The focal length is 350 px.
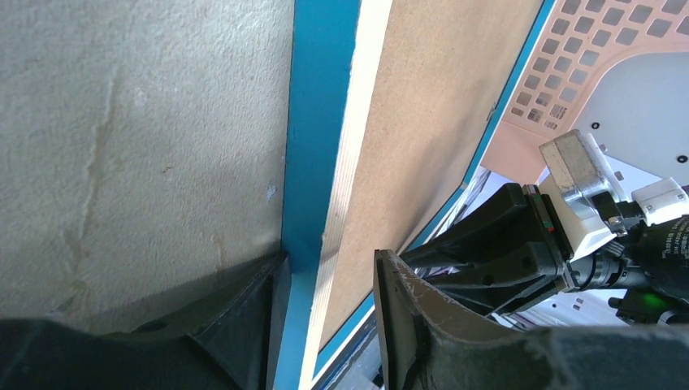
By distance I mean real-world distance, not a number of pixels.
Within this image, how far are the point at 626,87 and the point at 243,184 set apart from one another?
444 millimetres

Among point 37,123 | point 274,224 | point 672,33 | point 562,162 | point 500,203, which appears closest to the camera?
point 37,123

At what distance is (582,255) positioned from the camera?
0.744ft

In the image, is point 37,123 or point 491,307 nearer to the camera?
point 37,123

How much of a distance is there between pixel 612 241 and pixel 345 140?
9.66 inches

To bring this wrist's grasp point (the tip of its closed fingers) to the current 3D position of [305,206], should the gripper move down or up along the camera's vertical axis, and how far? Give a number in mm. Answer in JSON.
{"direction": "up", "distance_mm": 22}

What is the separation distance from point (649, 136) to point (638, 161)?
0.030 metres

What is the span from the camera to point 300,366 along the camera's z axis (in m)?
0.188

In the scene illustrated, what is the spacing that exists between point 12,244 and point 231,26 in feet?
0.197

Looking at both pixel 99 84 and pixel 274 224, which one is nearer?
pixel 99 84

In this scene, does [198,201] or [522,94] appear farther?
[522,94]

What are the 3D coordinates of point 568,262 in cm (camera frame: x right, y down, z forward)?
(14.4, 4.2, 22.8)

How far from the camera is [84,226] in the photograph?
72 millimetres

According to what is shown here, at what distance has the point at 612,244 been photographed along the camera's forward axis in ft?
0.824

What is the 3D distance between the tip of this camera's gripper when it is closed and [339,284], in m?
0.072

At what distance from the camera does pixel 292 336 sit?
17.7 centimetres

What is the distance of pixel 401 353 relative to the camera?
93 mm

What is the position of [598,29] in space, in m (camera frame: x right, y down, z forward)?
(0.263, -0.179, 0.365)

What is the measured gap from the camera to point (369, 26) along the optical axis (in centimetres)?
8.9

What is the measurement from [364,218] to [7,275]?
154mm

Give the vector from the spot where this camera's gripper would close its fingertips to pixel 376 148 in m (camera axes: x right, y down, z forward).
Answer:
(0.021, -0.049, 0.021)

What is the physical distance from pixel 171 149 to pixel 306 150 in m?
0.043

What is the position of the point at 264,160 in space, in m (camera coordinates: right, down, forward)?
(-0.027, -0.012, 0.110)

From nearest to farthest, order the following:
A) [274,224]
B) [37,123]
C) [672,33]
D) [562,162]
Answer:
[37,123]
[274,224]
[562,162]
[672,33]

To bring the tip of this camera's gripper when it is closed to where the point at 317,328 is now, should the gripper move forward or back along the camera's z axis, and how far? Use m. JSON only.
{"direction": "forward", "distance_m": 0.031}

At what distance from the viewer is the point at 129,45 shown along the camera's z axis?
6.2cm

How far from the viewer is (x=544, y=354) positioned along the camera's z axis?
33mm
